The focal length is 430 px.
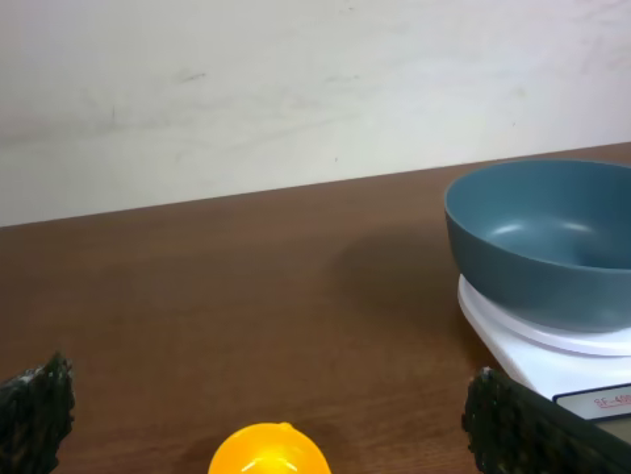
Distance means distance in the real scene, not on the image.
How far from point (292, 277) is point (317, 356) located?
113 millimetres

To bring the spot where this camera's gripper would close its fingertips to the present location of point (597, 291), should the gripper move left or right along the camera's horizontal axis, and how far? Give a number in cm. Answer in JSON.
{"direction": "right", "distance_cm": 16.9}

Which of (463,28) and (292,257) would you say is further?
(463,28)

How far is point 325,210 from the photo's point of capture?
0.563m

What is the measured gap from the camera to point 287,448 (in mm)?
240

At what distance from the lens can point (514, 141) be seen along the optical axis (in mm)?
663

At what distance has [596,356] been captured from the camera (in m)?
0.294

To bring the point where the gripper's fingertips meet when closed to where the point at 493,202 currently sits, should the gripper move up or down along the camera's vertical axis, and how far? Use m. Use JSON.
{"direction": "up", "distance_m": 0.064}

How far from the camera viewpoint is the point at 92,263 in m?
0.477

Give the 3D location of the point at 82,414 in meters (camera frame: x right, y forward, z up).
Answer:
(-0.171, 0.296, -0.130)

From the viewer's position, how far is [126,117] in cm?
54.7

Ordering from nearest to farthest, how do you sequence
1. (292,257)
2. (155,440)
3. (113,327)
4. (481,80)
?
1. (155,440)
2. (113,327)
3. (292,257)
4. (481,80)

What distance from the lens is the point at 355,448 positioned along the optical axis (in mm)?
268

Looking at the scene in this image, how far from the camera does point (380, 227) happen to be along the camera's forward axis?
515 millimetres

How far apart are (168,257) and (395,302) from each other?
26.0 centimetres

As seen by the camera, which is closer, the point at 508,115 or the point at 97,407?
the point at 97,407

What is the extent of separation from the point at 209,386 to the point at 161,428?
0.045 metres

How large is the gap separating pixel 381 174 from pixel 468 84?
16.8 centimetres

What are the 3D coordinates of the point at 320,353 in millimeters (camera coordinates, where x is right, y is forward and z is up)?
(3, 341, -92)

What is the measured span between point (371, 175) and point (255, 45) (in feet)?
0.811

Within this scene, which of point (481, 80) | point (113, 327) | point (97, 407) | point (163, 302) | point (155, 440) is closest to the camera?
point (155, 440)

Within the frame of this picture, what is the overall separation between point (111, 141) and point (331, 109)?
0.305 m

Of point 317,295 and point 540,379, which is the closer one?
point 540,379

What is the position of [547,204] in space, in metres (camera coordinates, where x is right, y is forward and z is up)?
(0.200, 0.387, 0.028)

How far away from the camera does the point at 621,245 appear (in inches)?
14.04

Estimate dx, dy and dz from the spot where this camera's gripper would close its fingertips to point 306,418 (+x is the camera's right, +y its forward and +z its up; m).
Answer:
(0.003, 0.194, -0.088)

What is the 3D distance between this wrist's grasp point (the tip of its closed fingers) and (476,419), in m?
0.047
